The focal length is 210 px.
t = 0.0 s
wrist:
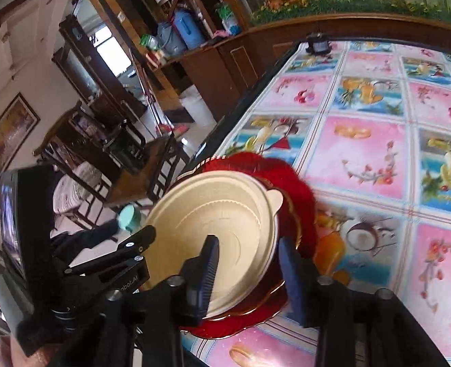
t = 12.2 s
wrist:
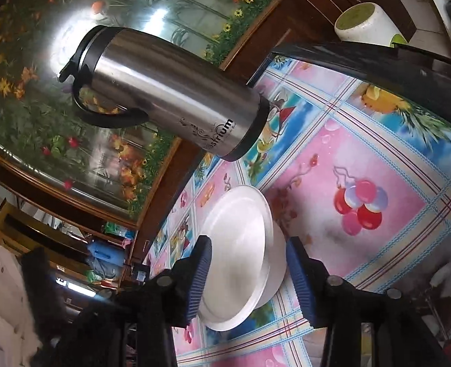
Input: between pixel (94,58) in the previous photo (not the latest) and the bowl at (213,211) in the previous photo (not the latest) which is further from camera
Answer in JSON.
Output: {"estimate": "pixel (94,58) in the previous photo (not the latest)"}
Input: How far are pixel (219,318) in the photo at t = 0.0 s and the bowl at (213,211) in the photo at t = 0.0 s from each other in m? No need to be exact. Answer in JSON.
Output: {"estimate_m": 0.11}
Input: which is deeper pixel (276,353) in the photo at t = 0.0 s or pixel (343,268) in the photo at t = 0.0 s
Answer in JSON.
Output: {"estimate": "pixel (343,268) in the photo at t = 0.0 s"}
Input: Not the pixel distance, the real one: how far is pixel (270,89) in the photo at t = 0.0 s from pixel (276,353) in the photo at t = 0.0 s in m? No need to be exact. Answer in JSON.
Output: {"estimate_m": 0.45}
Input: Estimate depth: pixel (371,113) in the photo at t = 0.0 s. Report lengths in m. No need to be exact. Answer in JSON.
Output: {"estimate_m": 0.25}
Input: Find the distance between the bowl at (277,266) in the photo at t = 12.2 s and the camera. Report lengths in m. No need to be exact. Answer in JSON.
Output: {"estimate_m": 0.14}
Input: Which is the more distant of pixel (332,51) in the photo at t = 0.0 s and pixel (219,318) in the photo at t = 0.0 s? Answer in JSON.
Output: {"estimate": "pixel (332,51) in the photo at t = 0.0 s"}
